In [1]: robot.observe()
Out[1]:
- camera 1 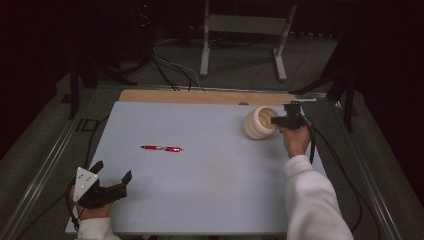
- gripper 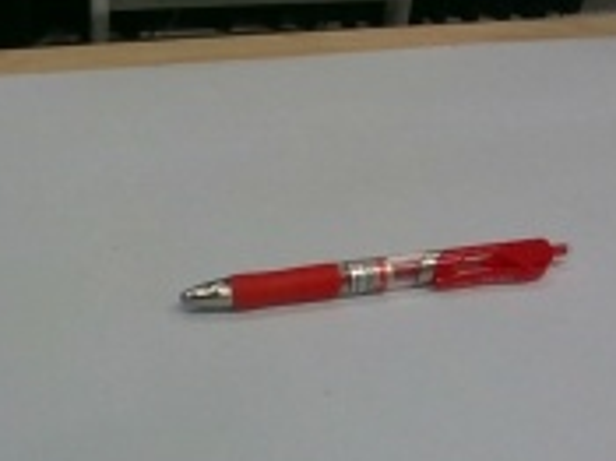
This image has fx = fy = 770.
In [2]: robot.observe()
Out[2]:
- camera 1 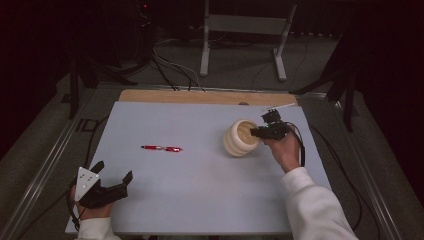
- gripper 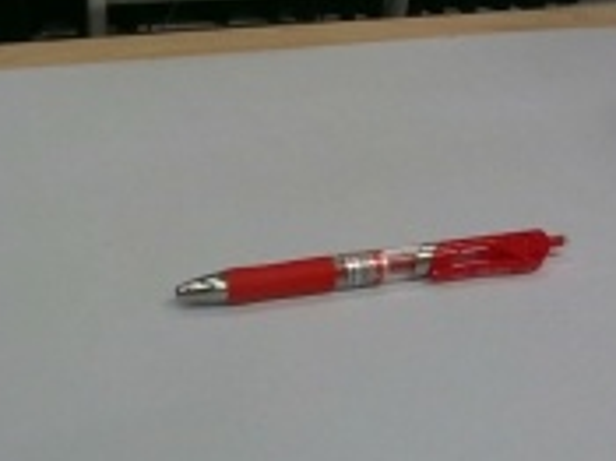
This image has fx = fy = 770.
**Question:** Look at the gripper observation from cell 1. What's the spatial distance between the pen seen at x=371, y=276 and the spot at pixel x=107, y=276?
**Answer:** 0.094 metres

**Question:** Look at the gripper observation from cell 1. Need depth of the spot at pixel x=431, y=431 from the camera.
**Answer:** 0.224 metres

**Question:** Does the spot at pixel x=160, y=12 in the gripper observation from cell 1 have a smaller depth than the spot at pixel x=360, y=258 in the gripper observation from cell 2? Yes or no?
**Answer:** no

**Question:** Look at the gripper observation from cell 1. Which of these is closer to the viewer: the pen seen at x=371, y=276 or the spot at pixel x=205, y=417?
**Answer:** the spot at pixel x=205, y=417

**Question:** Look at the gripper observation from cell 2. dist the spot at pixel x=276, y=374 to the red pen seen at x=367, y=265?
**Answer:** 0.058 metres

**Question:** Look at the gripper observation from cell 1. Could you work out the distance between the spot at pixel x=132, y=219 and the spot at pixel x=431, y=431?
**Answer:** 0.145 metres

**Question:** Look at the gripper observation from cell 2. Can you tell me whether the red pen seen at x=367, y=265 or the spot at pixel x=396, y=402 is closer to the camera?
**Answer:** the spot at pixel x=396, y=402

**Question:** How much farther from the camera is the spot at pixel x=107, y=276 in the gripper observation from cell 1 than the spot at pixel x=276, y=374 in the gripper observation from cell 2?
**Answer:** 0.036 metres

